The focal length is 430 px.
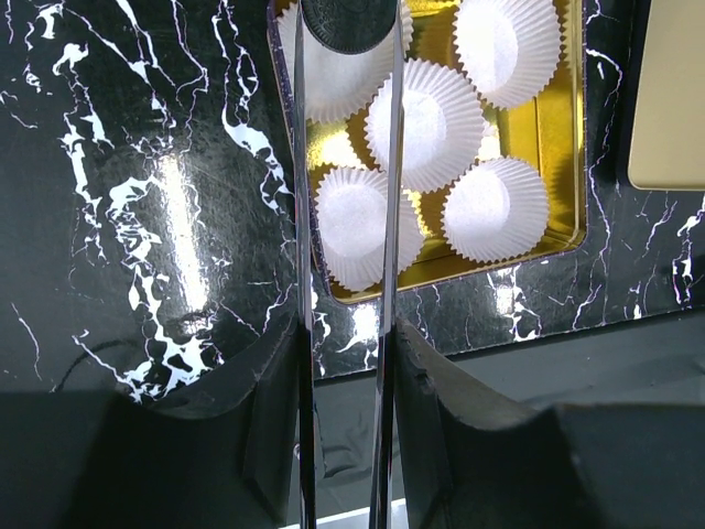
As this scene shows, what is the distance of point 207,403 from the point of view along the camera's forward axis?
0.232 ft

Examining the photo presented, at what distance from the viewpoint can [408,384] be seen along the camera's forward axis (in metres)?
0.11

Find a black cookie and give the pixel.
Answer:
[347,21]

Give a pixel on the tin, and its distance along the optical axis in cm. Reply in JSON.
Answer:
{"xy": [551, 132], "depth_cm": 28.0}

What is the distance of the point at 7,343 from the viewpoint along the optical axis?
271mm

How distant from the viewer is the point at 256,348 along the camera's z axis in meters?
0.11

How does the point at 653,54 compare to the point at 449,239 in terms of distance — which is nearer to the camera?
the point at 449,239

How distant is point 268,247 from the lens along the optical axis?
0.943ft

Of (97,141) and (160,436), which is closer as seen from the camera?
(160,436)

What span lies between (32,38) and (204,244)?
14.2cm

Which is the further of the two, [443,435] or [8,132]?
[8,132]

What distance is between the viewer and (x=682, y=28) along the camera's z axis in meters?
0.30

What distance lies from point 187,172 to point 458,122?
168mm

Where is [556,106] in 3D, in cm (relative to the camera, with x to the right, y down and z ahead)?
(12.8, -10.2, 26.9)

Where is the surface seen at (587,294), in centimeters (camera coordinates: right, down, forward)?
(19.2, 2.2, 35.1)

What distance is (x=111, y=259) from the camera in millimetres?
269

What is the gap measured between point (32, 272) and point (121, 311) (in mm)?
56

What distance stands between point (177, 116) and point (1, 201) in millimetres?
114

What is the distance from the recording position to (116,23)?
9.31 inches
